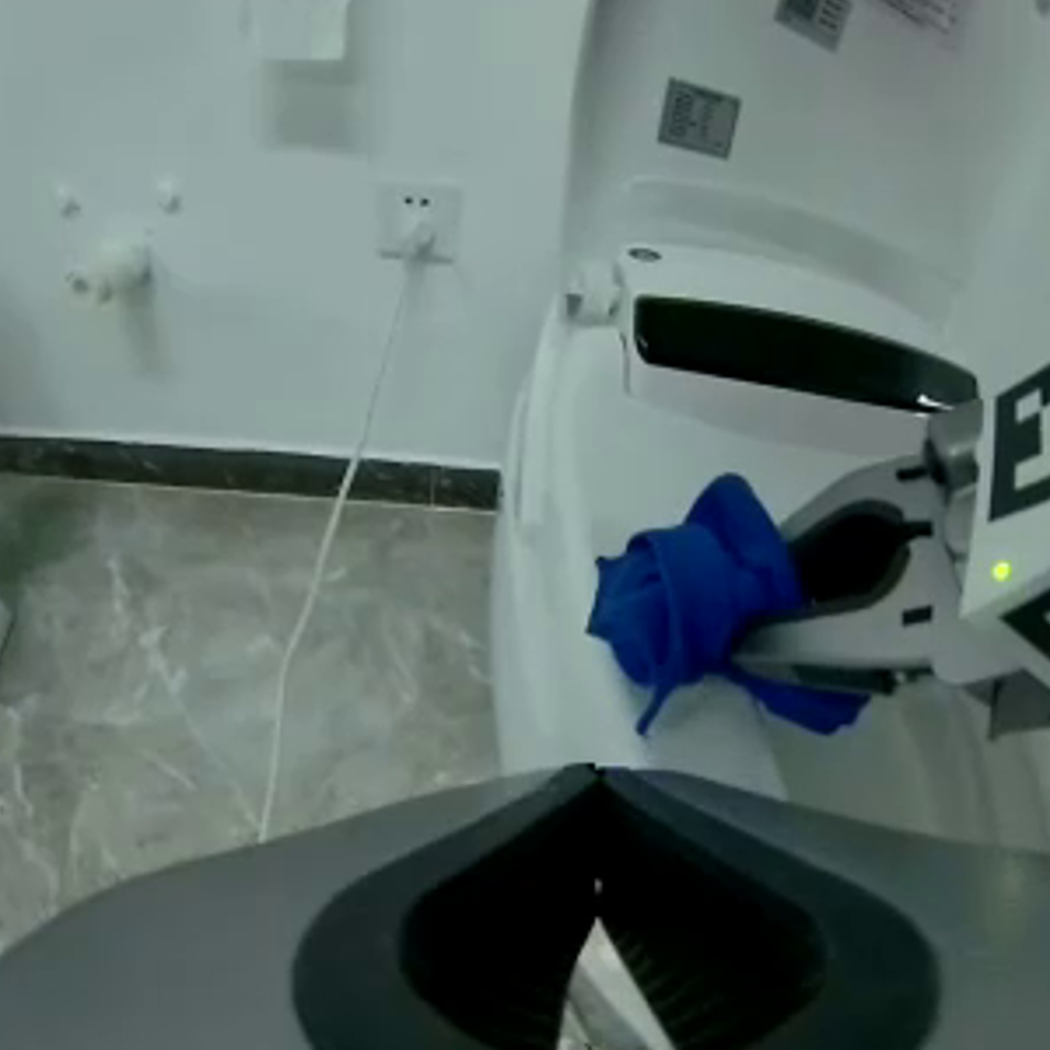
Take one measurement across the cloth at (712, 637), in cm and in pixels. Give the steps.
Actual size ≈ 8.1 cm
Endpoints: (627, 680), (799, 594)
Size in the image = √((799 − 627)² + (680 − 594)²) = 192 px
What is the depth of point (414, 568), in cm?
73.0
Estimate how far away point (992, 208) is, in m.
0.33
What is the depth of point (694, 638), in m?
0.20
